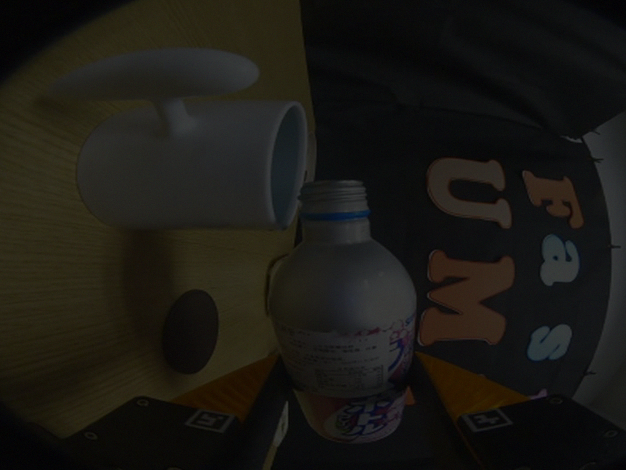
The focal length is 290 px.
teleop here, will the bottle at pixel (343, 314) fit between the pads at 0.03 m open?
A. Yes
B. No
B

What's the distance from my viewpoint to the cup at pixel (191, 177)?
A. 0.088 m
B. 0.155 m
A

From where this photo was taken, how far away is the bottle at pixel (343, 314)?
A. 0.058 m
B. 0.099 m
B

